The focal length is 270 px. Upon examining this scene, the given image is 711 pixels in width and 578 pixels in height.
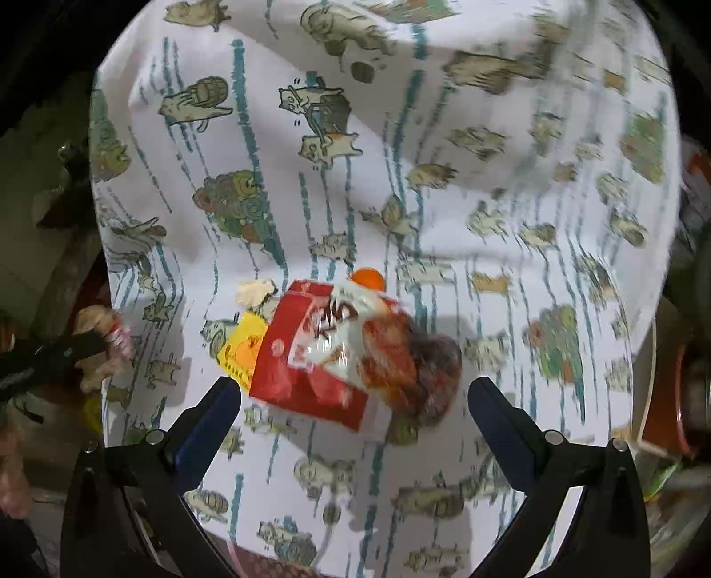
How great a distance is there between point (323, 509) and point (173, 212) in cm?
26.0

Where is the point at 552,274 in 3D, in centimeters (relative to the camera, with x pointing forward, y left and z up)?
(22.0, -19.6, 2.5)

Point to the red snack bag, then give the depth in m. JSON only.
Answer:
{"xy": [338, 351], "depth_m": 0.189}

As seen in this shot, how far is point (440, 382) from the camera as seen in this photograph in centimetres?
18.1

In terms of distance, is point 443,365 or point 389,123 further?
point 443,365

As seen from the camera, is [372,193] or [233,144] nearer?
[233,144]

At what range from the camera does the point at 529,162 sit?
0.17 m

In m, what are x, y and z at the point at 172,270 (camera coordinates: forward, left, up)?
(0.247, 0.198, 0.032)

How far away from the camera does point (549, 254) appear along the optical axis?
0.737 ft

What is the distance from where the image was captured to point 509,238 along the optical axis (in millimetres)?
223

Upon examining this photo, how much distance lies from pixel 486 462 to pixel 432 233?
190mm

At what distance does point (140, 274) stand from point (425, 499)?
0.37 meters

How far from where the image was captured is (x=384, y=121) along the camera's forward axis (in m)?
0.15

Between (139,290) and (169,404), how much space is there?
15.4 centimetres

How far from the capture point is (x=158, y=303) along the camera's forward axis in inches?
10.25

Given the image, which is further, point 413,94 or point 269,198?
point 269,198

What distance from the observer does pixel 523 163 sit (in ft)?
0.55

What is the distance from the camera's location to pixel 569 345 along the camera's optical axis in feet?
0.62
